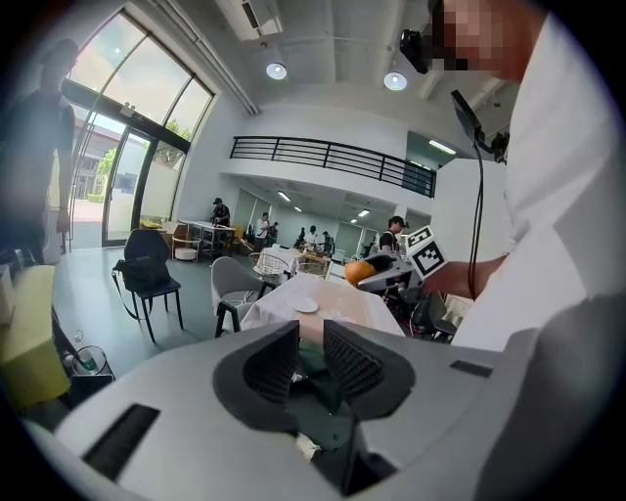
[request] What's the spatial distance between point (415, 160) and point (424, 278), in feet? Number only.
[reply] 17.6
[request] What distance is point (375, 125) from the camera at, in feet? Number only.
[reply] 11.0
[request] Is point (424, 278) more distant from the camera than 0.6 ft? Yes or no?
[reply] Yes
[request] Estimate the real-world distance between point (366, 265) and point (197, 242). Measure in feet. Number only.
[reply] 11.7
